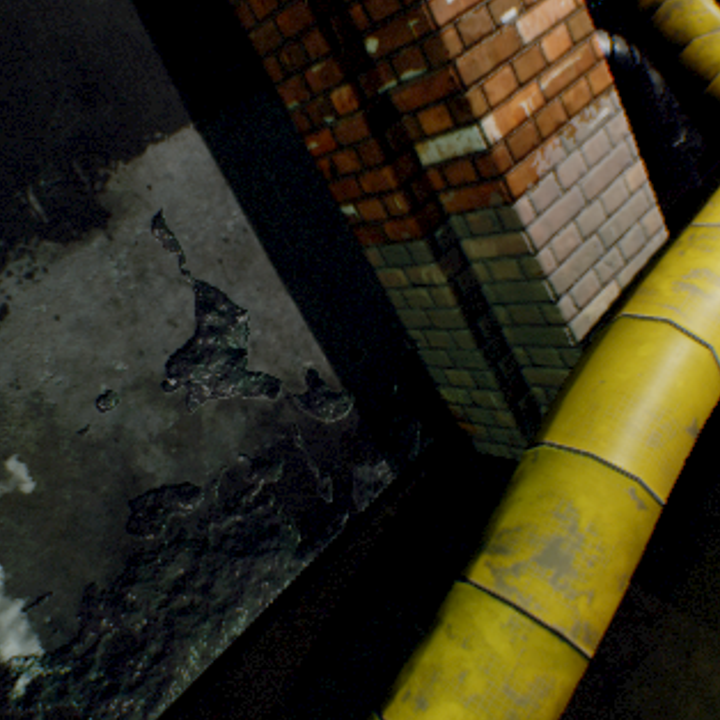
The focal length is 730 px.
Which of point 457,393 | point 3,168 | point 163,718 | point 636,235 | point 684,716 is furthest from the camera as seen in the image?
point 457,393

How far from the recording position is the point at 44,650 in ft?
7.32

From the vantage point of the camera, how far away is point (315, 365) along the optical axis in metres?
2.78

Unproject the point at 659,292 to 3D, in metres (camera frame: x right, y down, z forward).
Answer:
(0.95, -0.21, 2.42)

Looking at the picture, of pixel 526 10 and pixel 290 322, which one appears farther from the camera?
pixel 290 322

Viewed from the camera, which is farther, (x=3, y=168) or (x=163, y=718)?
(x=163, y=718)

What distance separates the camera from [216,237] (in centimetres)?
251

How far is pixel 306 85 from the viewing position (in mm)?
2446

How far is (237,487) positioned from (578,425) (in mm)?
1187

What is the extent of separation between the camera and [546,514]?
2094 mm

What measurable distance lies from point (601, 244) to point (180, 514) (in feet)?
5.71

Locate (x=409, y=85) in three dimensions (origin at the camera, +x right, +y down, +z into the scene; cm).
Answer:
(15, -86, 235)

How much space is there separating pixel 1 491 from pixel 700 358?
2137mm

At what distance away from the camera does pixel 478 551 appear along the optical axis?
2213 millimetres

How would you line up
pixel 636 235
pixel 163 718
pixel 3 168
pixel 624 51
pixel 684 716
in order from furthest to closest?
1. pixel 624 51
2. pixel 636 235
3. pixel 163 718
4. pixel 684 716
5. pixel 3 168

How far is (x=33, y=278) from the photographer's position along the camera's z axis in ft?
7.09

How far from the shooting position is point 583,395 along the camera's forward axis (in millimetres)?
2264

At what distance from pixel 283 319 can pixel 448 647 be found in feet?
4.16

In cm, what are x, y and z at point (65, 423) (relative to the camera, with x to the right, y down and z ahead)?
(-93, 20, 224)

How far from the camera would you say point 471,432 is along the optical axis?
10.1 ft

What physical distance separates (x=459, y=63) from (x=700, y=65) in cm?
255

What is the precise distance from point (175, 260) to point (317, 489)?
3.35 feet
